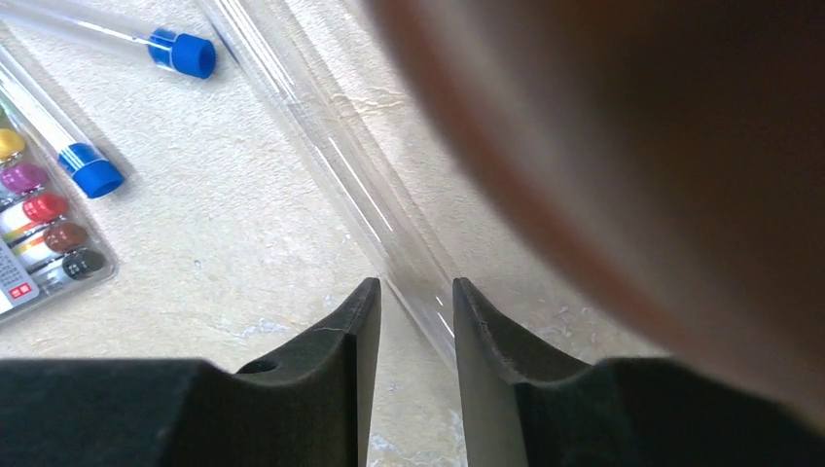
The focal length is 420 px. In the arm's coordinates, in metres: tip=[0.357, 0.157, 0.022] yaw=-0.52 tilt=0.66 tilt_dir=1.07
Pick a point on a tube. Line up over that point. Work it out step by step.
Tube: pixel (125, 36)
Spot straight below the gripper: (416, 271)
Gap right in the picture ≈ -0.099 m
Gap up in the picture ≈ 0.085 m
Picture right, in the arm's axes = (cos(yaw), sin(yaw)) = (cos(-0.52), sin(-0.52)) = (0.868, -0.497)
Picture up, in the arm's axes = (-sin(yaw), cos(yaw)) = (0.497, 0.868)
Move = gap right * picture right + gap up * picture up = -0.099 * (0.868, -0.497) + 0.085 * (0.497, 0.868) = (-0.044, 0.123) m
New position = tip + move = (0.357, 0.157) + (-0.044, 0.123) = (0.313, 0.280) m
Length of the move = sqrt((-0.044)^2 + 0.123^2) = 0.131 m
Lined up already (within 0.02 m)? 0.131 >= 0.02, so no
